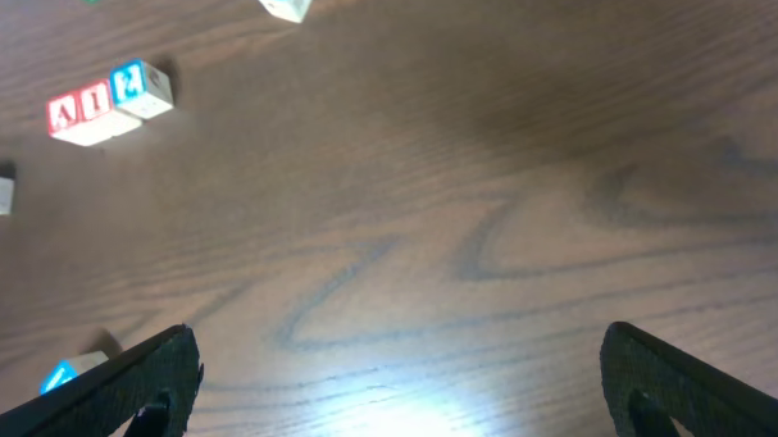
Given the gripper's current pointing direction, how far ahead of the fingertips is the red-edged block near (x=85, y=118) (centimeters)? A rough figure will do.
Estimated 24 cm.
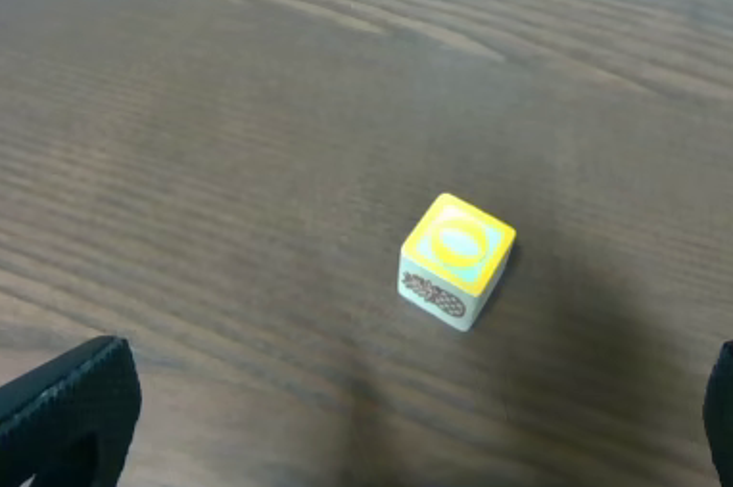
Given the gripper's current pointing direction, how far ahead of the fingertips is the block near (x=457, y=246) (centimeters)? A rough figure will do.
Estimated 10 cm.
